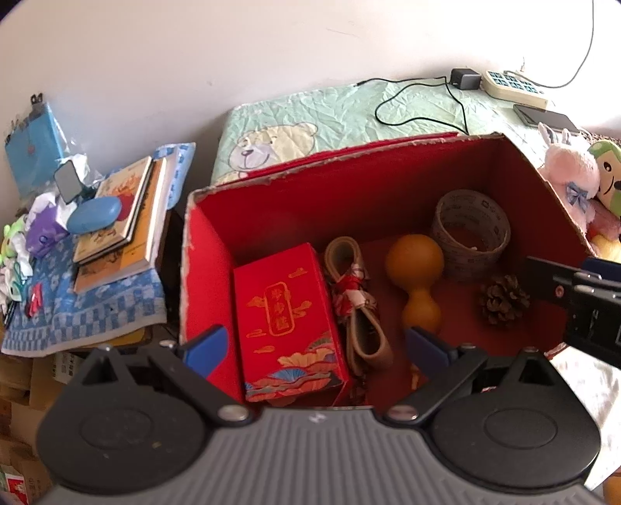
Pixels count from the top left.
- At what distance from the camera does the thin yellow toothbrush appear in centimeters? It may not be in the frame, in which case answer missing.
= missing
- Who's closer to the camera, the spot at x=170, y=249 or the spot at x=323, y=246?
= spot at x=323, y=246
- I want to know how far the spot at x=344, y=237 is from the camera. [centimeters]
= 29.9
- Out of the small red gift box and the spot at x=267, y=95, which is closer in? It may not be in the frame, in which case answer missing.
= small red gift box
